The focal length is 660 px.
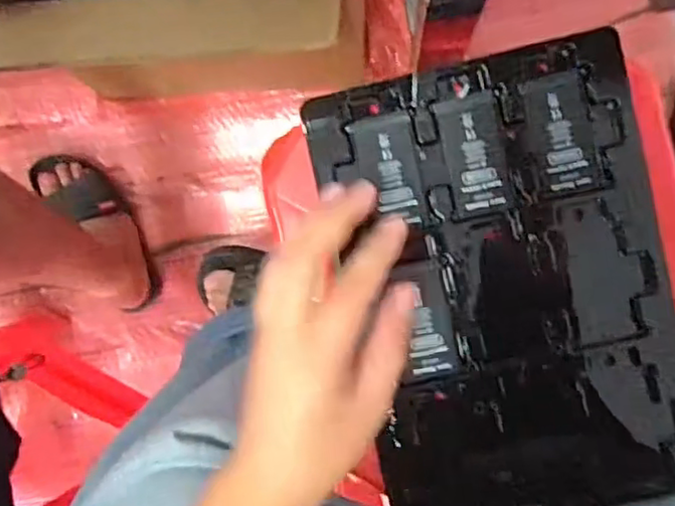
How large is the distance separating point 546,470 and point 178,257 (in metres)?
0.641

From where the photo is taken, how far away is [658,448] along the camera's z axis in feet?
1.504

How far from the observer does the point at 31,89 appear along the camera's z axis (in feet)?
2.988

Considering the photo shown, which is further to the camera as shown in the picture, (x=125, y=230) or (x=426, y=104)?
(x=125, y=230)

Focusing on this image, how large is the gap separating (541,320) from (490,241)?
0.068 meters

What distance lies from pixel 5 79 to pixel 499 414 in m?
0.788

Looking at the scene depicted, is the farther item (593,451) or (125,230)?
(125,230)

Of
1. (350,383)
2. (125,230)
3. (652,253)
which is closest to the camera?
(350,383)

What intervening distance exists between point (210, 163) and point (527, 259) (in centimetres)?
63.1

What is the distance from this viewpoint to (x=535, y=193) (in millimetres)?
466

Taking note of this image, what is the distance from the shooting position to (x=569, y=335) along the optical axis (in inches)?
18.39

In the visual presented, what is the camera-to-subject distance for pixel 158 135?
967 millimetres

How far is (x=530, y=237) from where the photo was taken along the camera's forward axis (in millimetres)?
467

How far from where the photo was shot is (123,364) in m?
0.982

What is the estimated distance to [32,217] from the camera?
2.405 feet

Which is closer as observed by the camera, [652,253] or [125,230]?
[652,253]

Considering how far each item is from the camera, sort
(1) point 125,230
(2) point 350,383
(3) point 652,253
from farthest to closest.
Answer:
(1) point 125,230 → (3) point 652,253 → (2) point 350,383

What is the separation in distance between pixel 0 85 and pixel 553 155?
0.764 metres

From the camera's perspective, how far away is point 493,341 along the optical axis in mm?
473

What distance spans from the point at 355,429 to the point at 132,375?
752mm

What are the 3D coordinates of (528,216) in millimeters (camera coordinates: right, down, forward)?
(137, -26, 466)

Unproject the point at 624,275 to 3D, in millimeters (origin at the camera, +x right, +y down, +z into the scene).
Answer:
(204, 16, 462)

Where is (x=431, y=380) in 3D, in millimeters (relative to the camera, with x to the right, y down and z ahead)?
(68, 93, 473)
